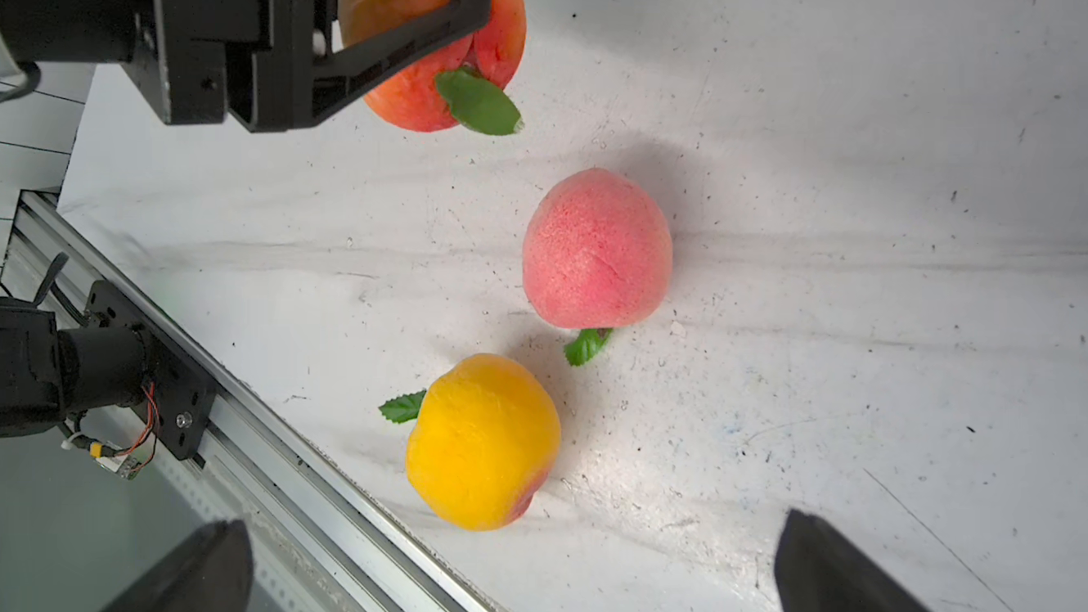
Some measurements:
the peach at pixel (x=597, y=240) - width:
2.6 inches.
